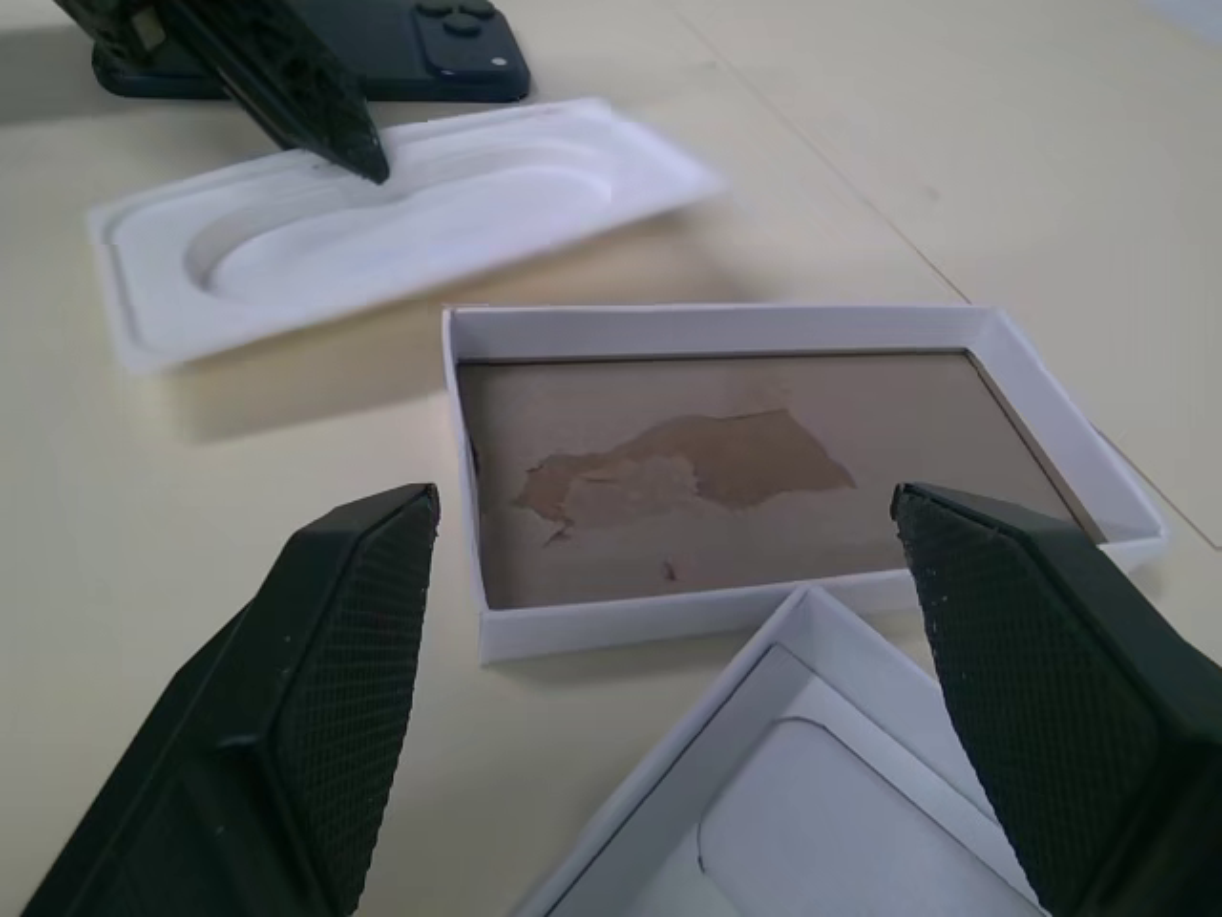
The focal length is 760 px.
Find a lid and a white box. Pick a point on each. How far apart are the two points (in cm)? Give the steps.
Lid: at (243, 253), depth ≈ 23.0 cm
White box: at (617, 333), depth ≈ 22.7 cm
Gap across the image ≈ 11.8 cm
Depth gap = 23.0 - 22.7 = 0.3 cm
Total distance = √(gap across the image² + depth gap²) = √(11.8² + 0.3²) = 11.8 cm
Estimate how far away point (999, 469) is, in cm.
22.4
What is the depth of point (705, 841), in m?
0.15
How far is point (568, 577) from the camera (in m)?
0.18
